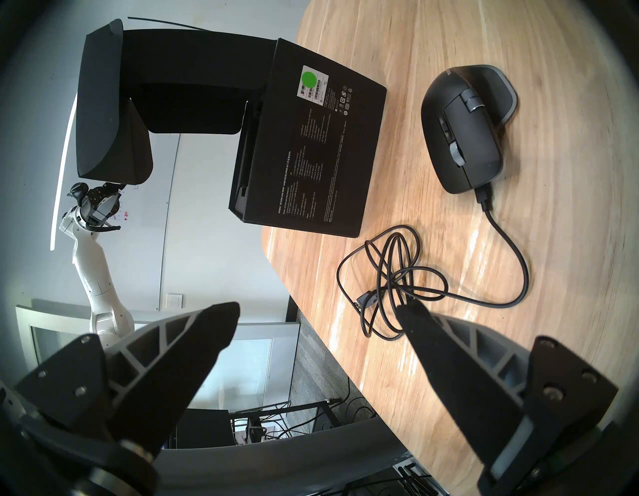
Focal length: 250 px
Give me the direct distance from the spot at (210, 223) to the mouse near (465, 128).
205 centimetres or so.
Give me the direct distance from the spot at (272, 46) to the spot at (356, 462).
68 centimetres or so.
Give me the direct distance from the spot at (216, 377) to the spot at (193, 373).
250 centimetres or so.
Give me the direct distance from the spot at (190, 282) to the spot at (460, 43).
219 centimetres or so.
